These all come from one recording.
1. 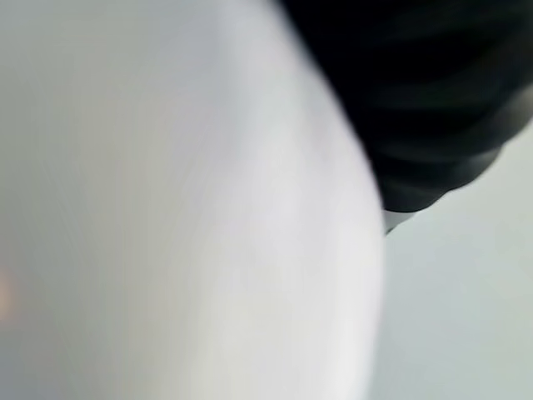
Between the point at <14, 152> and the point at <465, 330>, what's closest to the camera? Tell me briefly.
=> The point at <14, 152>, by the look of it.
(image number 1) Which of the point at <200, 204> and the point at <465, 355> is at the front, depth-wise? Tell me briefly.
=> the point at <200, 204>
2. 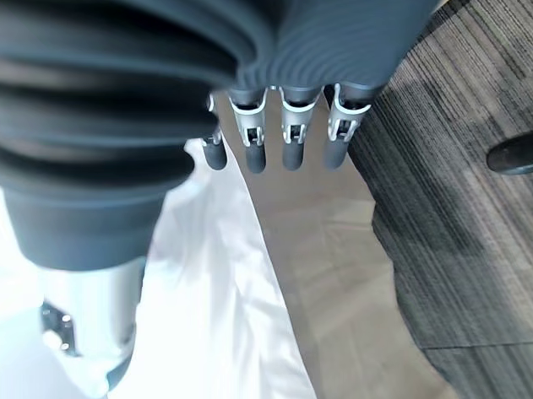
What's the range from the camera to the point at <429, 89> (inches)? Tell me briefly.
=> 21.5in.
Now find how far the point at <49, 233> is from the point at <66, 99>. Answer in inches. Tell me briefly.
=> I'd say 1.3in.
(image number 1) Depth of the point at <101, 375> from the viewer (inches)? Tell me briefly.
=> The point at <101, 375> sits about 2.9in away.
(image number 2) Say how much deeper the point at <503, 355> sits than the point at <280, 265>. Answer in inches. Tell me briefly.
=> It's 7.2in farther away.
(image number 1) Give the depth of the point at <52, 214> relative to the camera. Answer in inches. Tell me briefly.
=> It's roughly 2.9in from the lens.
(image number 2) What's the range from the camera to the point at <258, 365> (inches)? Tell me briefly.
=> Roughly 11.5in.
